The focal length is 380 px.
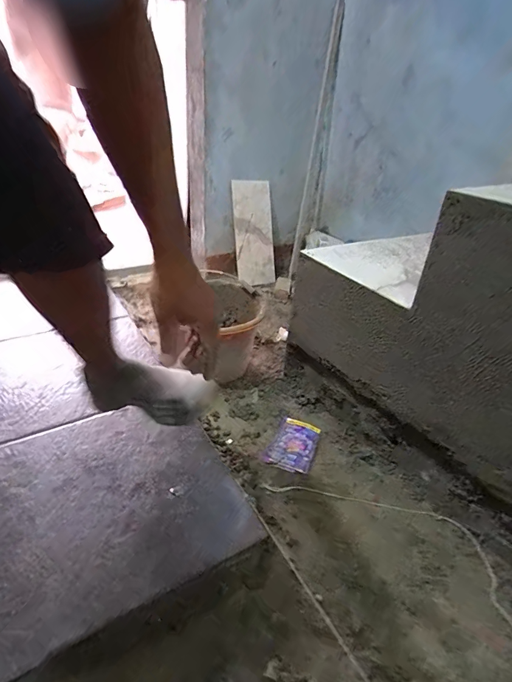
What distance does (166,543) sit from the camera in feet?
1.941

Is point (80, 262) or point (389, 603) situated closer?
point (80, 262)

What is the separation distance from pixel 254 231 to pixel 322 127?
53.3 cm

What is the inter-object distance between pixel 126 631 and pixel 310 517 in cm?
33.7

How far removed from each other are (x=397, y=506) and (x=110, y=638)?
20.29 inches

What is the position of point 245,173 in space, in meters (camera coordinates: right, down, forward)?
(-0.040, -0.664, 1.505)

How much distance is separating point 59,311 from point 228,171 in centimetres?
106.3

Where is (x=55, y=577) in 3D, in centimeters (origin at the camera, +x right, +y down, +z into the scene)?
(-28.2, 33.3, 53.4)

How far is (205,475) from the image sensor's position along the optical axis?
2.311 ft

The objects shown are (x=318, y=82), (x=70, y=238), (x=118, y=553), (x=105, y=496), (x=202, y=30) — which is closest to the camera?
(x=70, y=238)

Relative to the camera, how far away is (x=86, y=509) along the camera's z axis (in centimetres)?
62.4

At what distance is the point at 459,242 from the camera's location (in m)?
0.541

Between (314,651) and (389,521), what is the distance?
26.3 centimetres

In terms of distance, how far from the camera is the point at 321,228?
68.17 inches

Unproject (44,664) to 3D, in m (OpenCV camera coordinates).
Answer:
(-0.257, 0.393, 0.462)

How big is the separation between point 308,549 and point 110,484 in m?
0.360

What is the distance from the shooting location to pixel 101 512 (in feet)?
2.028

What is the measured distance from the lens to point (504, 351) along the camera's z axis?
541 millimetres

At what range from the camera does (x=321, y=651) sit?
50.7cm

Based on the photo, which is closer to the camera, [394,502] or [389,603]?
[389,603]

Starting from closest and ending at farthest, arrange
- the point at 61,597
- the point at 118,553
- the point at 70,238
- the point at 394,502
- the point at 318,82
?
the point at 70,238 → the point at 61,597 → the point at 118,553 → the point at 394,502 → the point at 318,82

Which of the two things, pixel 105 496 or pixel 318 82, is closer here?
pixel 105 496

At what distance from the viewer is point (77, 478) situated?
677mm
